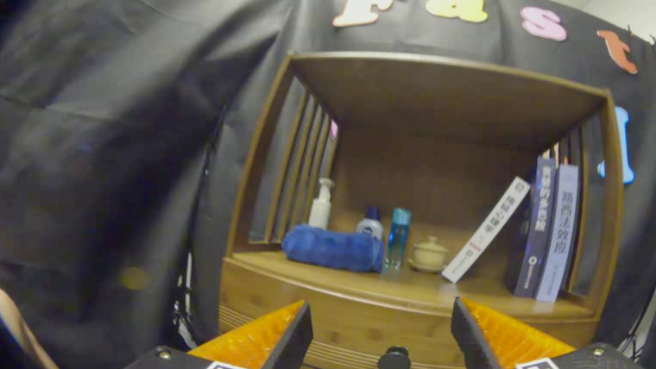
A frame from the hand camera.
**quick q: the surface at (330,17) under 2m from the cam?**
yep

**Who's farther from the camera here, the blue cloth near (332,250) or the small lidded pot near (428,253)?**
small lidded pot

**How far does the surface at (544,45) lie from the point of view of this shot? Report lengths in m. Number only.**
0.676

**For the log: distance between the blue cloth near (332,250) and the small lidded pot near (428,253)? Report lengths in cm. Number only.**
21.5

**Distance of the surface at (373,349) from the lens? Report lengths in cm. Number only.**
28.8

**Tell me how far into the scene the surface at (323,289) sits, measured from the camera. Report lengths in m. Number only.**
0.329

